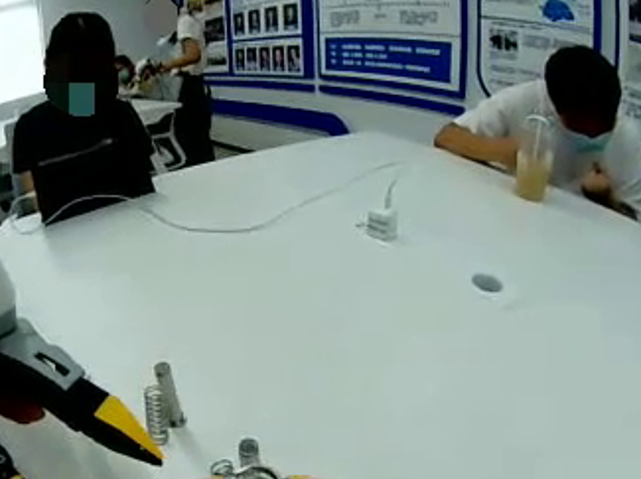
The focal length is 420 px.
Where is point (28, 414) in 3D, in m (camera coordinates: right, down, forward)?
(-0.185, 0.111, 0.200)

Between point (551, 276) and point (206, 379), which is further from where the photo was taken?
point (551, 276)

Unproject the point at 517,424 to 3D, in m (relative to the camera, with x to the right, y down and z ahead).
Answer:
(0.167, 0.144, 0.288)

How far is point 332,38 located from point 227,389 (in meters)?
2.904

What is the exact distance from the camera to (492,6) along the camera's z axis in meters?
1.827

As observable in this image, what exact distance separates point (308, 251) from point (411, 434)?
305mm

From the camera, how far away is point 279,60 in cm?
324.9

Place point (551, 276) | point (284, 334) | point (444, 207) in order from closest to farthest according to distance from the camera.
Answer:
point (284, 334) → point (551, 276) → point (444, 207)

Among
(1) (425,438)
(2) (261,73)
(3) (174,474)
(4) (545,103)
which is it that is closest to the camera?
(3) (174,474)

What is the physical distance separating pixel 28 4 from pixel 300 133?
10.848ft

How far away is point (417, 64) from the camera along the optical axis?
2337 mm

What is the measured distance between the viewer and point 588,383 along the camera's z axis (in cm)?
32.6

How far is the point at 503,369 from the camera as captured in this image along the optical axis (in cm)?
34.9

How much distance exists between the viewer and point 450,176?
89.9cm

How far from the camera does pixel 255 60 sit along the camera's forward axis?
11.390ft

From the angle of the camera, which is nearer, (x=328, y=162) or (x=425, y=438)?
(x=425, y=438)

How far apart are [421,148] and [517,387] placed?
2.918 feet

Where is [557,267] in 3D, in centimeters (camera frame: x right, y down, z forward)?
(34.8, 3.1, 53.6)

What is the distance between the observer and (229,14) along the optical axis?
3.487 meters

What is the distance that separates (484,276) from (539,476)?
28.9cm

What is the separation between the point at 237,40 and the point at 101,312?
3736mm

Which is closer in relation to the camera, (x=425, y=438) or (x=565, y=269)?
(x=425, y=438)

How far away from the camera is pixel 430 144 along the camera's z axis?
2.499 meters
